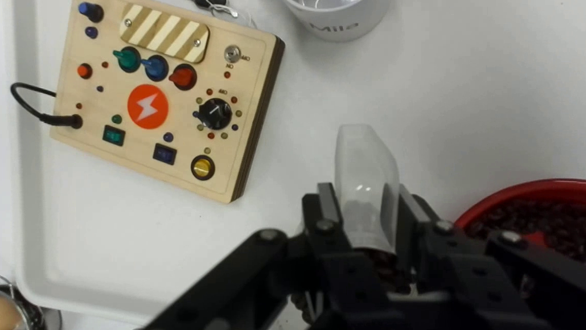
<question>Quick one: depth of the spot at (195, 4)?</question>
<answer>approx. 34.9 centimetres</answer>
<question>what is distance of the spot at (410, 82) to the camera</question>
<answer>approx. 31.7 centimetres</answer>
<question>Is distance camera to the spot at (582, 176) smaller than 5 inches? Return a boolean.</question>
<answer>false</answer>
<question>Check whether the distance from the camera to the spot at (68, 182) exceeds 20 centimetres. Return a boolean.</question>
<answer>true</answer>
